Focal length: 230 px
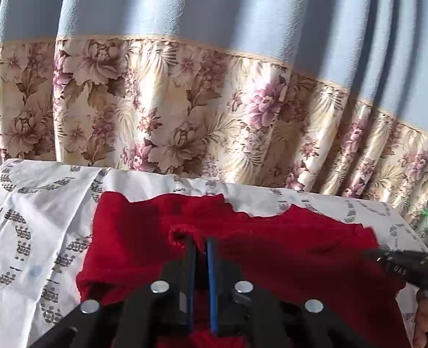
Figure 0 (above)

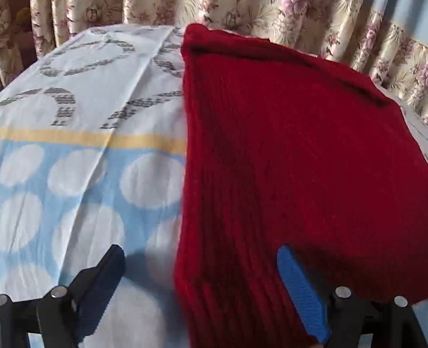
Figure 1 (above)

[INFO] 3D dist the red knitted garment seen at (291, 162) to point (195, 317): 14 centimeters
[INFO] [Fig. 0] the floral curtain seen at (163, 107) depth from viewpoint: 46 centimeters
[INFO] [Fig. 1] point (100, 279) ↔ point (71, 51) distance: 41 centimeters
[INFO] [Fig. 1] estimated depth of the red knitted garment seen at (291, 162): 18 centimeters
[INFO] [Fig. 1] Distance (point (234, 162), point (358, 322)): 13 centimeters
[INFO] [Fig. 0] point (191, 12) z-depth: 38 centimeters
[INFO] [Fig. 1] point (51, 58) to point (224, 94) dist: 33 centimeters
